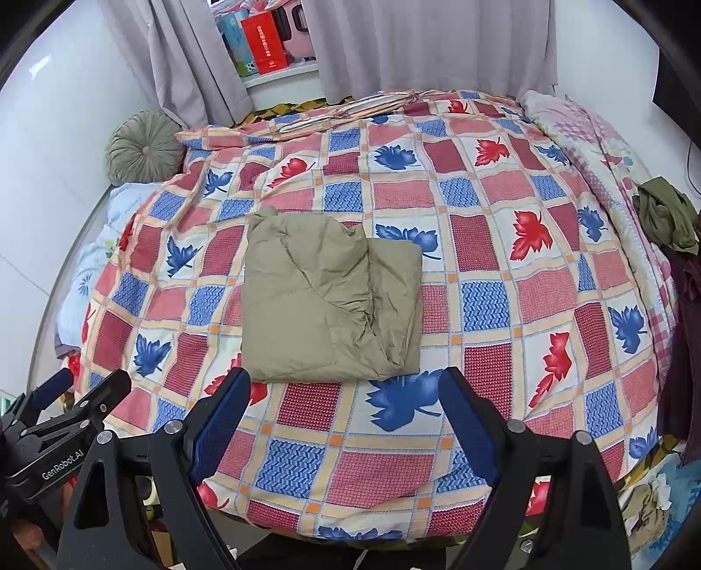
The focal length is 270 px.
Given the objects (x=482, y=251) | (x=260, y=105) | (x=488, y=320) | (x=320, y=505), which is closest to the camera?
(x=320, y=505)

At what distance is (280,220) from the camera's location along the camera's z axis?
47.2cm

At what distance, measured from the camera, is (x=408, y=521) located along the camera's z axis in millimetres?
287

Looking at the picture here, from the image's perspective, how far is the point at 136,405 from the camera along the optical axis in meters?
0.46

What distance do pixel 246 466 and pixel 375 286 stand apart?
1.245 feet

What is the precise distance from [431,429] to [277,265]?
0.37 metres

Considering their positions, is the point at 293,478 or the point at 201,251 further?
the point at 201,251

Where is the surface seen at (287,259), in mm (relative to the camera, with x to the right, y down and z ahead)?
(-94, -68, 446)

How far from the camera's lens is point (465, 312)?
45.5 cm

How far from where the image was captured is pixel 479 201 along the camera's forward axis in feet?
1.85

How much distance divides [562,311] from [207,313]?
2.385 feet

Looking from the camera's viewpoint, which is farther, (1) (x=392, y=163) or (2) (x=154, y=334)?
(1) (x=392, y=163)

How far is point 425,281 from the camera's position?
50.1 centimetres

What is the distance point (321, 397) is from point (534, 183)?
732 millimetres

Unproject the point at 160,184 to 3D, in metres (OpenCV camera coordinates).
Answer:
(-0.636, -0.402, 0.717)

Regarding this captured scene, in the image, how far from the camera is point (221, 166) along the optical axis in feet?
2.47

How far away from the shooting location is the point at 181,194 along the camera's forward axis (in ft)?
2.20
